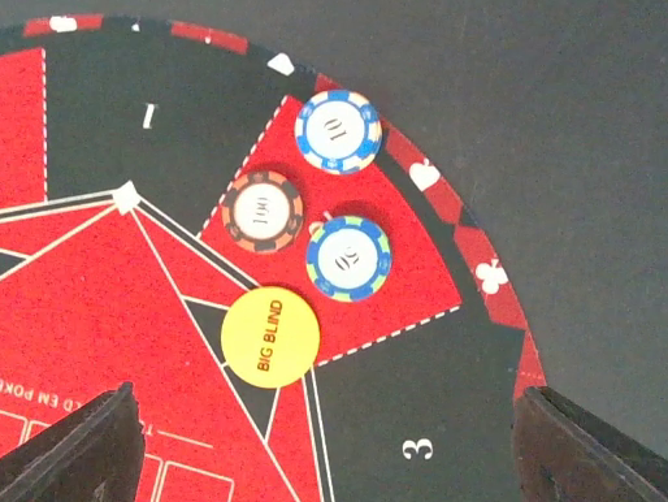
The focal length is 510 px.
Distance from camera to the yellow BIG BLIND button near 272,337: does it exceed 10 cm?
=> Yes.
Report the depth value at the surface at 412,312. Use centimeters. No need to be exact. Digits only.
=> 25
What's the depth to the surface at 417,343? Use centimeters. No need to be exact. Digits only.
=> 25
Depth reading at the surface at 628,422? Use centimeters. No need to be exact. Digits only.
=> 24
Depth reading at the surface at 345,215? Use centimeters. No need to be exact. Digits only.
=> 26
